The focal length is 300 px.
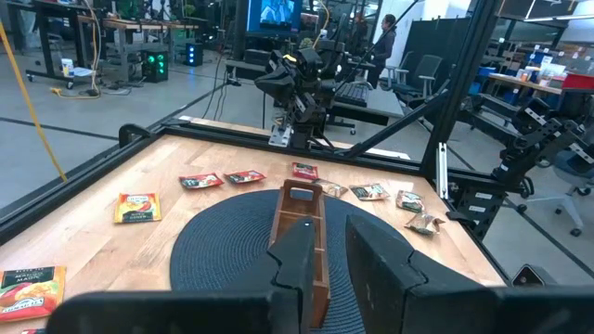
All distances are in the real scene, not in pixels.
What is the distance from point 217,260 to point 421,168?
613 millimetres

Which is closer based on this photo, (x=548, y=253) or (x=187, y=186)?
(x=187, y=186)

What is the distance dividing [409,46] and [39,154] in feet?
14.133

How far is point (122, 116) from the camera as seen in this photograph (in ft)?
10.275

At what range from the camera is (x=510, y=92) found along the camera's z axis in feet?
14.415

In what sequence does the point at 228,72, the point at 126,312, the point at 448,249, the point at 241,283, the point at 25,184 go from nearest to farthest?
the point at 126,312 → the point at 241,283 → the point at 448,249 → the point at 228,72 → the point at 25,184

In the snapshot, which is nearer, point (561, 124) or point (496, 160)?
point (561, 124)

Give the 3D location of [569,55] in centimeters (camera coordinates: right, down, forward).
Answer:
(341.6, -145.2, 376.8)

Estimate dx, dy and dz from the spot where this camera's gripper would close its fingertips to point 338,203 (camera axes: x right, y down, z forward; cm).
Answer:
(6.8, 4.9, 49.6)

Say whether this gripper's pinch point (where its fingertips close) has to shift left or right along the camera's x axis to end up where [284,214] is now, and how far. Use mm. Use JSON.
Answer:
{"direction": "left", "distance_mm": 33}

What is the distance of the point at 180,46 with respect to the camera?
200.39 inches

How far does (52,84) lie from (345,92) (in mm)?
4081

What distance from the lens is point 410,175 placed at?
31.77 inches

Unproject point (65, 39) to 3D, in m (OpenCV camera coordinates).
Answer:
(-3.045, -1.699, 3.870)

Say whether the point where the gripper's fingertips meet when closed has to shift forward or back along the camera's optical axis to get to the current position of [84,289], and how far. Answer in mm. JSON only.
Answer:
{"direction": "forward", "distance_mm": 233}

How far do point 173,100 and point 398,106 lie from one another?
3.379 meters

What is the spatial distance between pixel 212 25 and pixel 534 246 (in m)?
5.234

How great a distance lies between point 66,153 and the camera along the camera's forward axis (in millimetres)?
2282

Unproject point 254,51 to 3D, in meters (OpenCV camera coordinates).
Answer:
(-0.184, -0.488, 1.235)

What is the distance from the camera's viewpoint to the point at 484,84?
15.156ft

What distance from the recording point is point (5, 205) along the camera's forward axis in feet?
5.472

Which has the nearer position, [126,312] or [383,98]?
[126,312]

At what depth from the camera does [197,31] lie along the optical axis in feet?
16.433

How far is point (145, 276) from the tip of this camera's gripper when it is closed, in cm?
35.0

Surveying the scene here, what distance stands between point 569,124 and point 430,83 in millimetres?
3382

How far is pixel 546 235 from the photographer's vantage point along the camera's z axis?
2261 millimetres

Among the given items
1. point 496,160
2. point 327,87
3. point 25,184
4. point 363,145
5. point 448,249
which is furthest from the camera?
point 496,160
